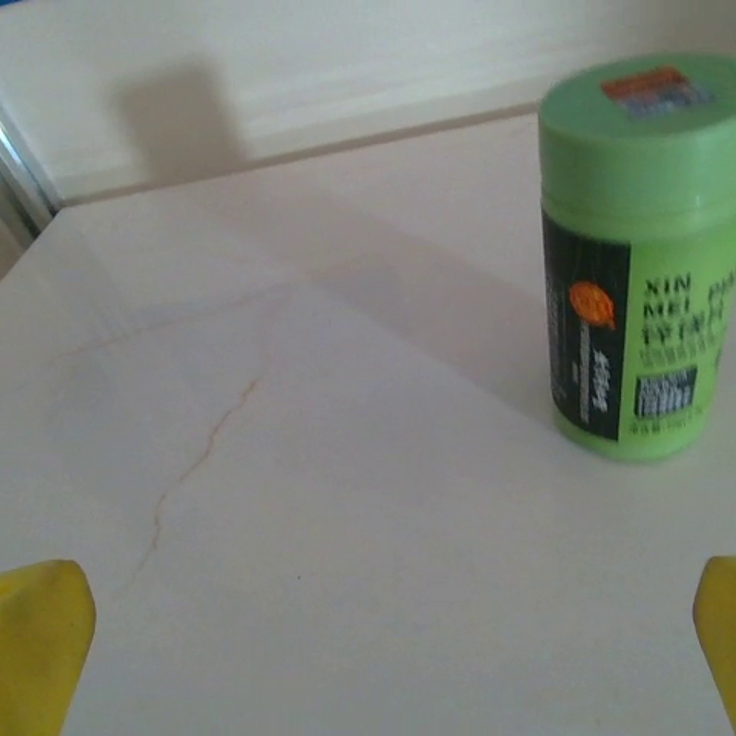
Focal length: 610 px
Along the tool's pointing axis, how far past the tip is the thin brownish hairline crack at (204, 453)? Measured along the approach axis, the fingertips are short of the thin brownish hairline crack at (204, 453) by 5.1 in.
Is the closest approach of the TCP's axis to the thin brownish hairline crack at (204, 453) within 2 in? No.
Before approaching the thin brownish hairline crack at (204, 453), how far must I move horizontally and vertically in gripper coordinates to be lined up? To center the thin brownish hairline crack at (204, 453) on the tool axis, the gripper moves 2.8 in to the left and 2.4 in down.
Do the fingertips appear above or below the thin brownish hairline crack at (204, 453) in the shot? The fingertips appear below the thin brownish hairline crack at (204, 453) in the shot.
